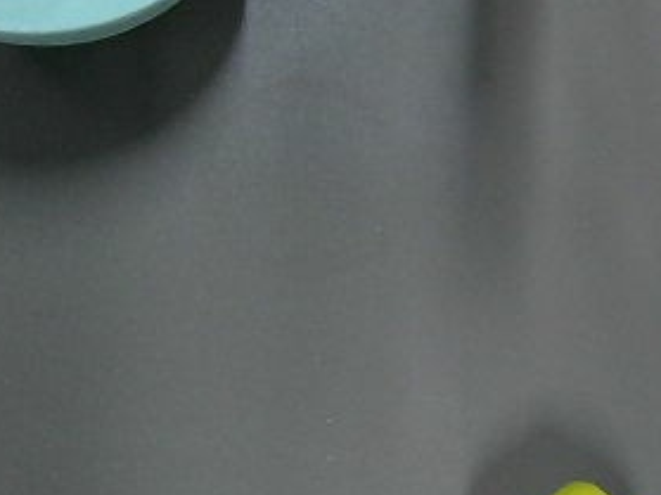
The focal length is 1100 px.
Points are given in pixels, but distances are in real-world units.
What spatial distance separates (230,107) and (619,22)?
0.14 meters

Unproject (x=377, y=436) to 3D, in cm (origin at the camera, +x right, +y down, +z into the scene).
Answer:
(1.6, 6.2, 35.6)

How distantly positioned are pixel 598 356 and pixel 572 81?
96 millimetres

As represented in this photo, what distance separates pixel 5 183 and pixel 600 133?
0.20 meters

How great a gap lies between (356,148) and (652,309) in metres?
0.12

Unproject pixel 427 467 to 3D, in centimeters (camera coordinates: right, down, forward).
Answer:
(3.2, 7.3, 35.6)

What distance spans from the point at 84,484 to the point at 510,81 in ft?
0.64

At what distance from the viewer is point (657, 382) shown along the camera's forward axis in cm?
36.8

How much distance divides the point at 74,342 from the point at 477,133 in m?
0.15

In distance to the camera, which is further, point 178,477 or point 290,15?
point 290,15

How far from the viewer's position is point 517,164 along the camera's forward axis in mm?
375

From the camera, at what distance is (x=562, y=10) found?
0.39 m

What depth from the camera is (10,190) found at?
1.171 feet

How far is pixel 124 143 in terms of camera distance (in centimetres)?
36.3

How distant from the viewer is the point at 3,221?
35.5cm

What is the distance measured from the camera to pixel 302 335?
359 mm

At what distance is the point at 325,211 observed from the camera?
0.37 metres

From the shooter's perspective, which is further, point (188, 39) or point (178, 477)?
point (188, 39)

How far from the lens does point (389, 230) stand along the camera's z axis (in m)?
0.37

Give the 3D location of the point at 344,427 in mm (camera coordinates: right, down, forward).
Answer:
(5, 59, 355)
